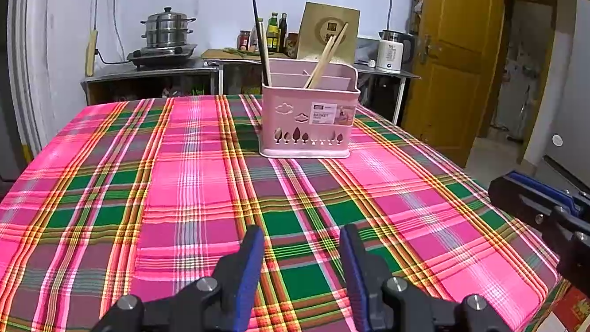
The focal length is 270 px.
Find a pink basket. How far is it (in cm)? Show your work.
Pixel: (302, 122)
Edges: (263, 107), (354, 112)
Size in the image = √((354 − 263)² + (112 − 107)²) = 91 px
True size ≈ 13.7 cm
Distance = focal length × true size ÷ size in the image = 270 × 13.7 ÷ 91 = 40.6 cm
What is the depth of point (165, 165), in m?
0.36
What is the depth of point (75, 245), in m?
0.20
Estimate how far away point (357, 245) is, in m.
0.10
